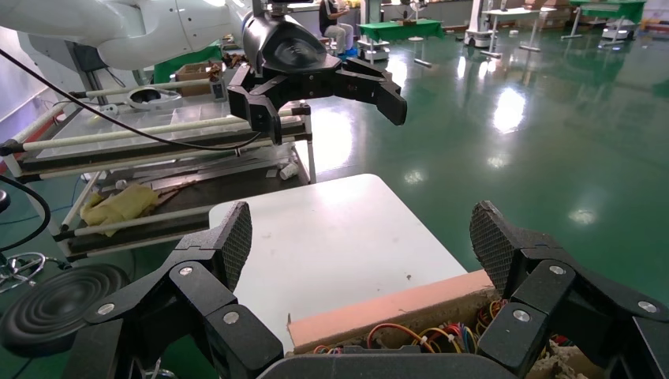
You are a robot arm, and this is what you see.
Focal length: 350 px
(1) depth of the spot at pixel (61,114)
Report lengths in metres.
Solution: Around 1.40 metres.
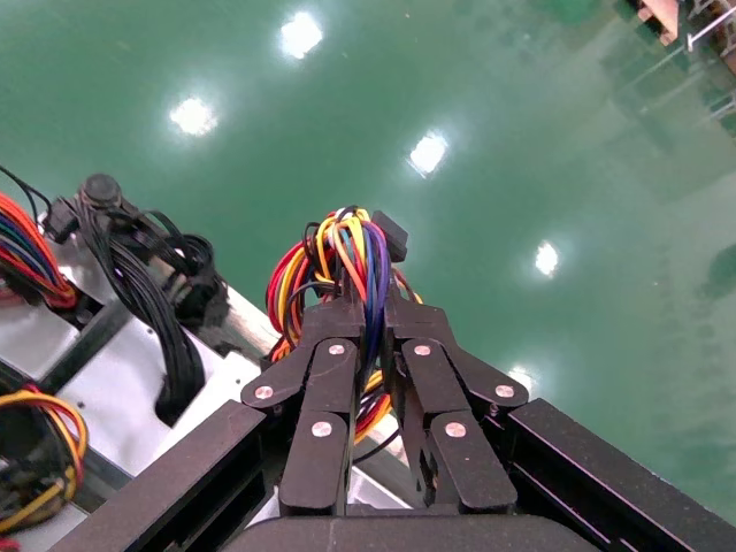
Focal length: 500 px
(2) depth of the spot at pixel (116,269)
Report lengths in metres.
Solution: Around 0.29 metres.
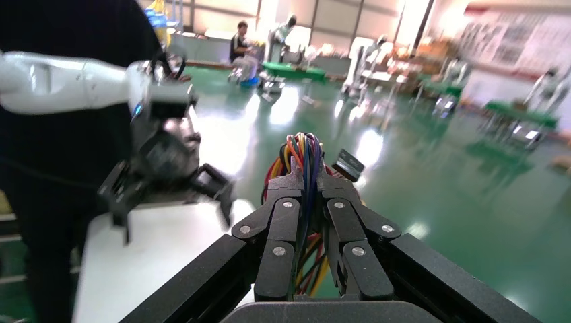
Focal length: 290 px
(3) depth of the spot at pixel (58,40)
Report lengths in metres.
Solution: Around 0.61 metres.
